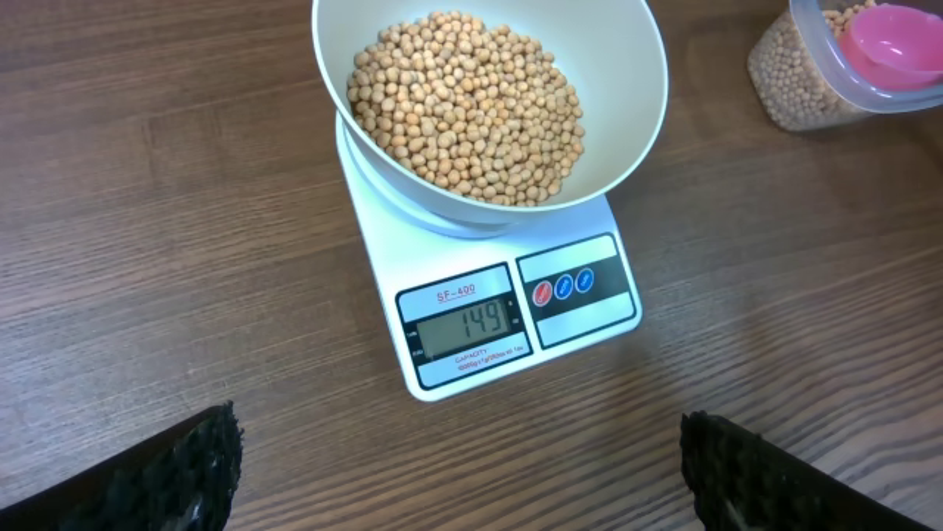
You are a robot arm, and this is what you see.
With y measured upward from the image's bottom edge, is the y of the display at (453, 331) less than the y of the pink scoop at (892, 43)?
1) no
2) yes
2
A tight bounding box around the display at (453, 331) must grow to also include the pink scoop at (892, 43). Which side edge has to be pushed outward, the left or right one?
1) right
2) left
1
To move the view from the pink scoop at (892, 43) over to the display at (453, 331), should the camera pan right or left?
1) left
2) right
1
